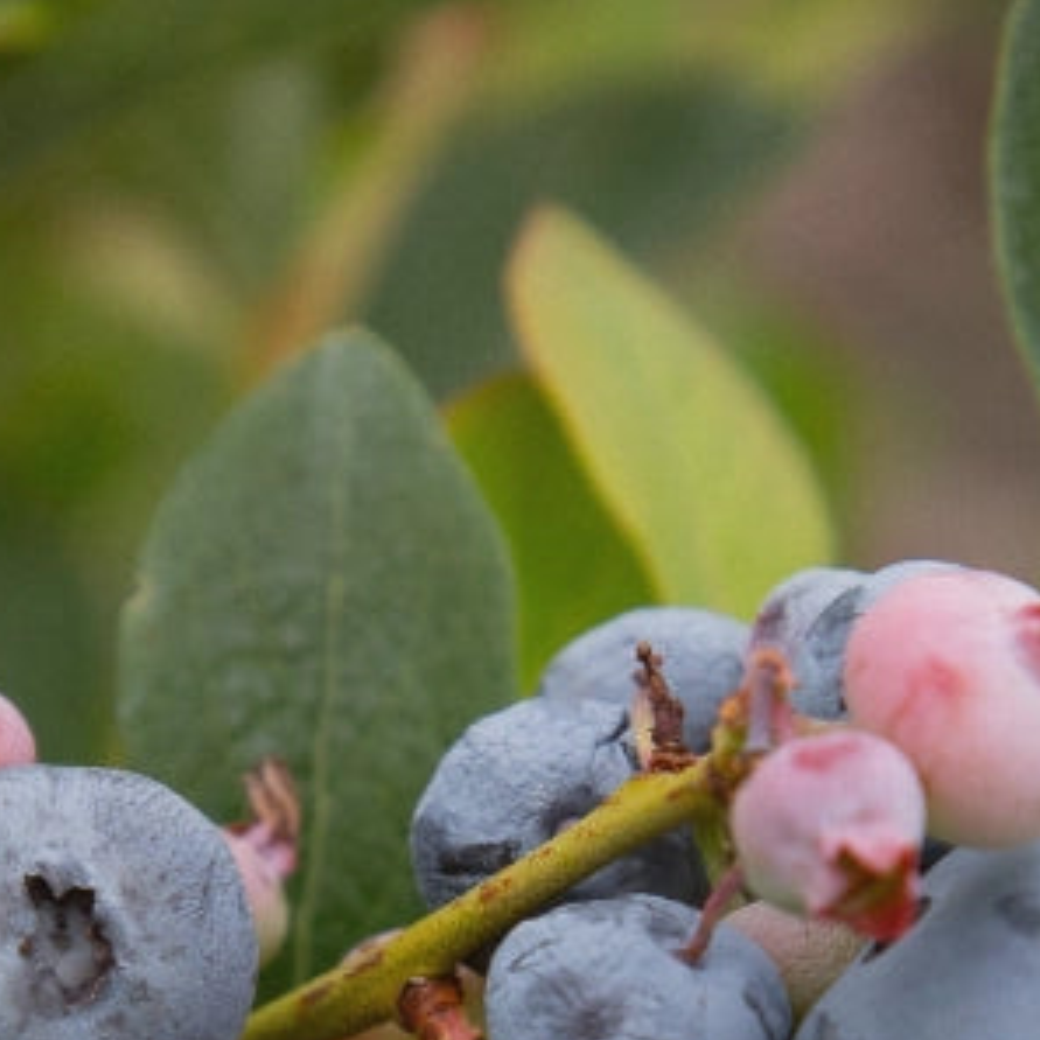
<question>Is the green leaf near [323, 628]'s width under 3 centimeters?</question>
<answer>yes</answer>
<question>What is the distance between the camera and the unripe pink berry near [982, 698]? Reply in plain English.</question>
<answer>Looks like 13.1 centimeters.</answer>
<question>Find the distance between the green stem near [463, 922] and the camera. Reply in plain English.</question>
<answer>It's 14.0 centimeters away.</answer>
